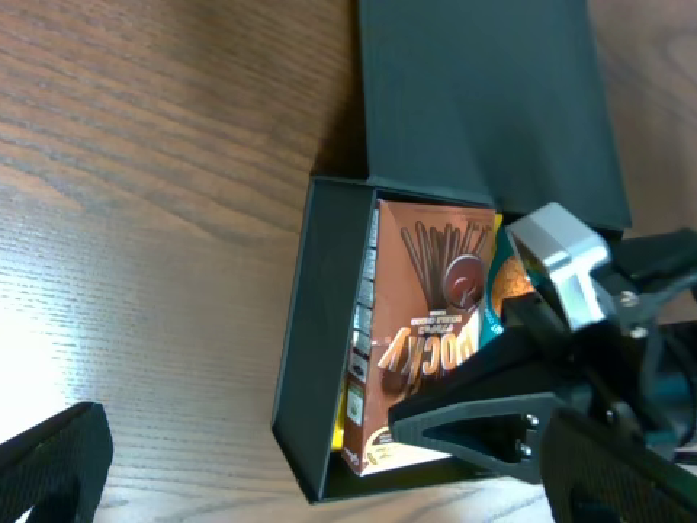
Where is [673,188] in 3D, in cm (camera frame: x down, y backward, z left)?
(-7.0, -46.2, -30.7)

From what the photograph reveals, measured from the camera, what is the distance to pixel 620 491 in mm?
73

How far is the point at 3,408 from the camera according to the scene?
256 millimetres

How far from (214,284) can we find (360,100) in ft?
0.496

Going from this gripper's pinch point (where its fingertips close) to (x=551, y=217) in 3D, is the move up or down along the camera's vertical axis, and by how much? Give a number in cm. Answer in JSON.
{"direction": "up", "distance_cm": 5.3}

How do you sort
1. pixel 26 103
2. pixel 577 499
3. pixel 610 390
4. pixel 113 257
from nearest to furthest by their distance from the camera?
pixel 577 499 → pixel 610 390 → pixel 26 103 → pixel 113 257

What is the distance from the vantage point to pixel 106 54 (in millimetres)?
241

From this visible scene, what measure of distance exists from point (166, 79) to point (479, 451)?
25.6 centimetres

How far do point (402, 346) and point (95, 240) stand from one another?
18.1 cm

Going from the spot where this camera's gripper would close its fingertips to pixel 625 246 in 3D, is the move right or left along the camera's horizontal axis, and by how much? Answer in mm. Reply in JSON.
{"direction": "right", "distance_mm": 113}

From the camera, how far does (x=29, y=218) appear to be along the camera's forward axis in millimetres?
242

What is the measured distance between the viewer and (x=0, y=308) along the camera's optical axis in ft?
0.803

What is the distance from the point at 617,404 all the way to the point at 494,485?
0.959 ft

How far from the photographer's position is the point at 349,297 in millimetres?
250

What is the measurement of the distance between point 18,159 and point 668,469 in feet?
0.934

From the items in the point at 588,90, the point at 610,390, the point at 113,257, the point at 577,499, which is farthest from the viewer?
the point at 588,90

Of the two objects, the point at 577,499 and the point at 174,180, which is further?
the point at 174,180

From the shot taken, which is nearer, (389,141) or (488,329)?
(389,141)

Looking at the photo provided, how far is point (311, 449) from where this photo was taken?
10.87 inches

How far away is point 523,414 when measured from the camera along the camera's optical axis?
0.224 m

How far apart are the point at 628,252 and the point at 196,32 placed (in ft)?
0.785

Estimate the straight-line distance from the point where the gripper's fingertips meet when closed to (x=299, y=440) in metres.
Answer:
0.213

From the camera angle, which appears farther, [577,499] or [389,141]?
[389,141]

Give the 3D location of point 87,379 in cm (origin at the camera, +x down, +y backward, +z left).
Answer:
(7.1, -27.3, 15.6)

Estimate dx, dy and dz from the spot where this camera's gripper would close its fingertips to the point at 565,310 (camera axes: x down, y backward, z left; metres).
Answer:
(-0.014, -0.100, -0.094)

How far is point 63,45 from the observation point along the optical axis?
23.2 cm

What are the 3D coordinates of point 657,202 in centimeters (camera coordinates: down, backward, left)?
(-5.5, -45.8, -29.0)
